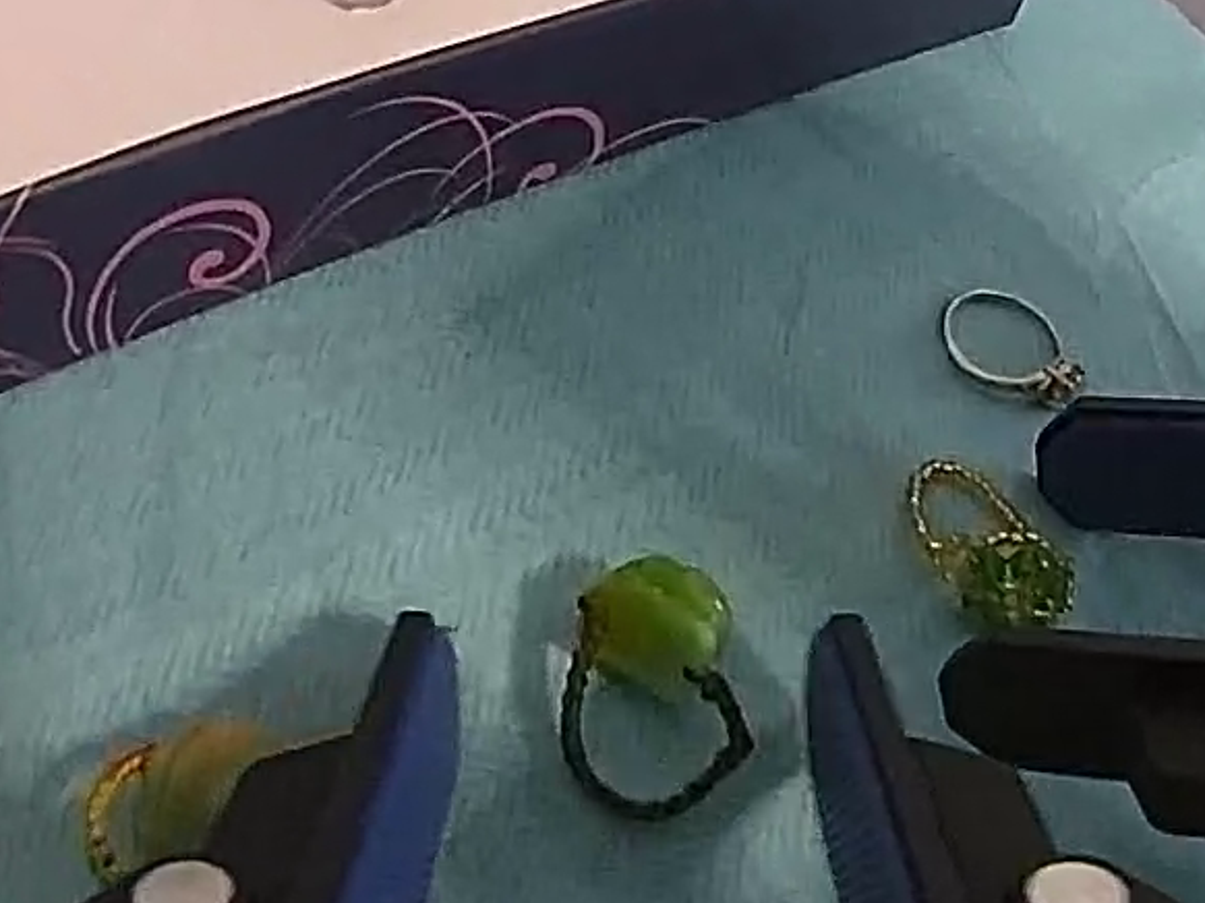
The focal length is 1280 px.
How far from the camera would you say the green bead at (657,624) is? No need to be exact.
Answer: about 13 centimeters
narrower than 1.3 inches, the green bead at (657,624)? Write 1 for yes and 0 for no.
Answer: 1
